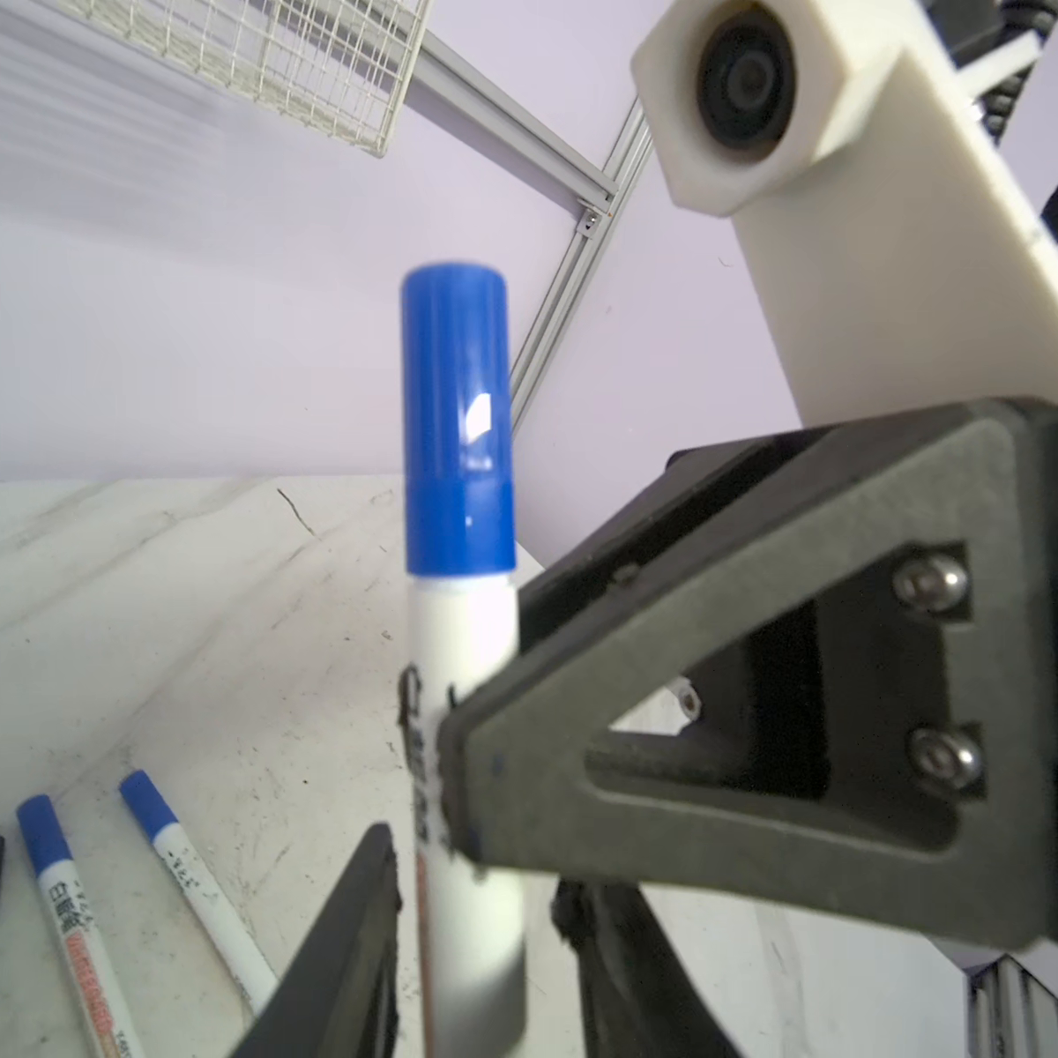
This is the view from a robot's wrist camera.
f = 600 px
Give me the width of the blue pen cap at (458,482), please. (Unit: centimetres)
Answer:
1.3 centimetres.
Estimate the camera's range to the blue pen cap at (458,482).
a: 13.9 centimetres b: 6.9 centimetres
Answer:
b
